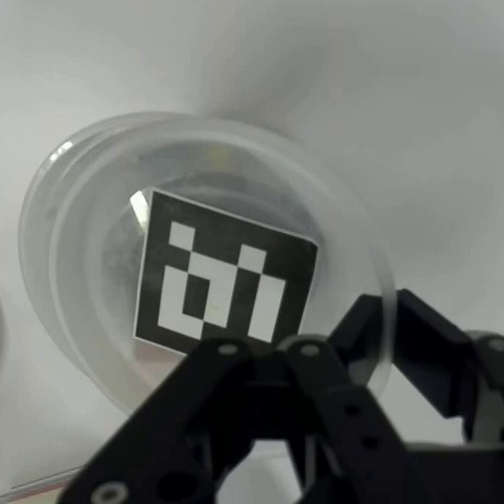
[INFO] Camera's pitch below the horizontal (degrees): 62°
